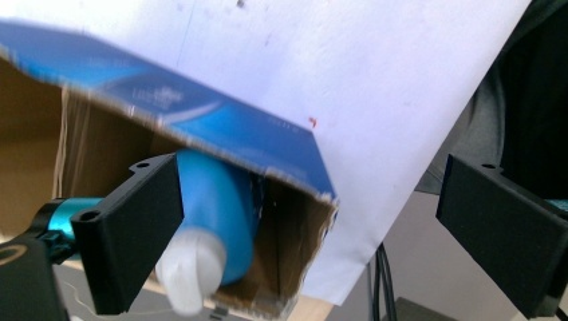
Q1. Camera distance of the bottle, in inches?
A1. 6.1 in

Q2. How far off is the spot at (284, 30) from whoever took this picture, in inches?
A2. 11.3 in

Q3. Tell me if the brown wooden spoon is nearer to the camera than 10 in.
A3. not in frame

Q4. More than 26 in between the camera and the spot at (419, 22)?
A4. no

